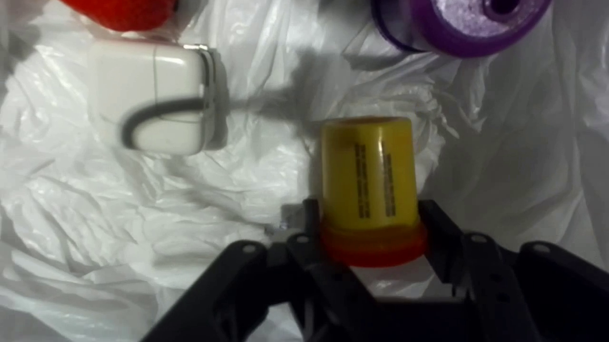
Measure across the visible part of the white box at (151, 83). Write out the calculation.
True span ≈ 4.4 cm
Edges: (147, 151), (154, 42)
Span in pixels = √((154 − 147)² + (151 − 42)²) = 109 px
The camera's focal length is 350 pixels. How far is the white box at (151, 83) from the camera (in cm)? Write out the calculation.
Depth = focal length × true span / span in pixels = 350 × 4.4 / 109 = 14.1 cm
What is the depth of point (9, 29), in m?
0.147
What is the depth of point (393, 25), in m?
0.140
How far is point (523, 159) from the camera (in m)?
0.175
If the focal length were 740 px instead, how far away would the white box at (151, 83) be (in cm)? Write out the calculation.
Depth = focal length × true span / span in pixels = 740 × 4.4 / 109 = 29.9 cm
